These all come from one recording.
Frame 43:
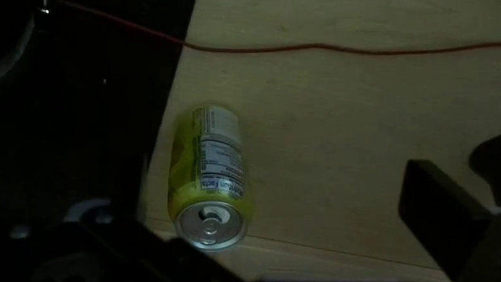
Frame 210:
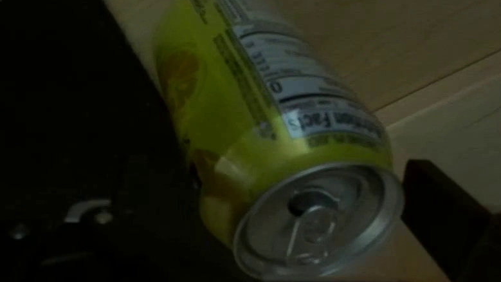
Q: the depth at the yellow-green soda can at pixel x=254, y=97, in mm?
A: 146 mm
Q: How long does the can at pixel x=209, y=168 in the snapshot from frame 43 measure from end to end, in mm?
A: 127 mm
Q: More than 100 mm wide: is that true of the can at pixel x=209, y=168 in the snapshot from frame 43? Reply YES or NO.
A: NO
